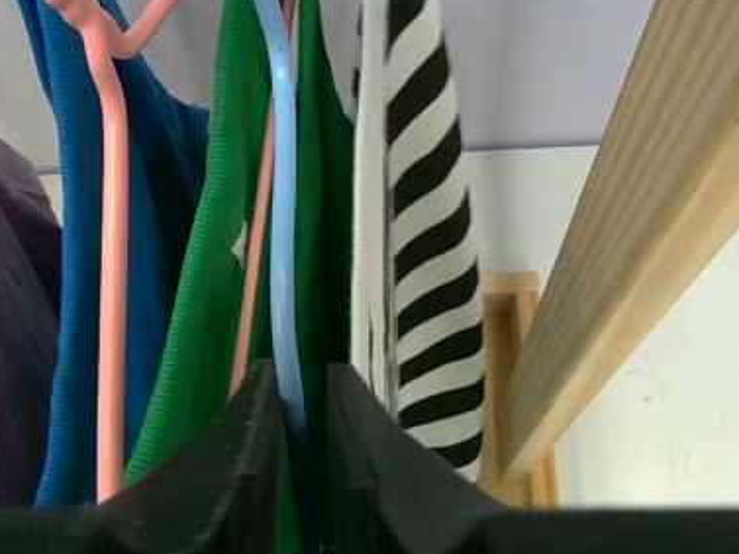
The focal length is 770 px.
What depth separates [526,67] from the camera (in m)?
0.560

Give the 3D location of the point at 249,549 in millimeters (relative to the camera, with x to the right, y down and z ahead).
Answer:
(-14, 31, 85)

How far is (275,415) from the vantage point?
0.125 m

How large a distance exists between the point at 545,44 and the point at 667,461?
304mm

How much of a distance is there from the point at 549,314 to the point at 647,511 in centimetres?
28.6

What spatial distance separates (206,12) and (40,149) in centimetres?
24.6

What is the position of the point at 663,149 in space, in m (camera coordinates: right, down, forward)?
(0.063, -0.027, 0.169)

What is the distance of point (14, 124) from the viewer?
61.3cm

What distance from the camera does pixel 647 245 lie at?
0.606 feet

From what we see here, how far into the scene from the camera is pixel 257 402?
119 mm

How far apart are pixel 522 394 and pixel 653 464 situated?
0.652ft

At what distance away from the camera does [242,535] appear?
0.258 feet

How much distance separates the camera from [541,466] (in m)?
0.507

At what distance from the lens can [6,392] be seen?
0.257 metres

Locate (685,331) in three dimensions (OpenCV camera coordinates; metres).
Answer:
(0.234, 0.041, 0.590)

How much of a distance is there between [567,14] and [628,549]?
0.523 m

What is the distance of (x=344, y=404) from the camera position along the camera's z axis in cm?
11.9

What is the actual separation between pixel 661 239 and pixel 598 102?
1.502 feet
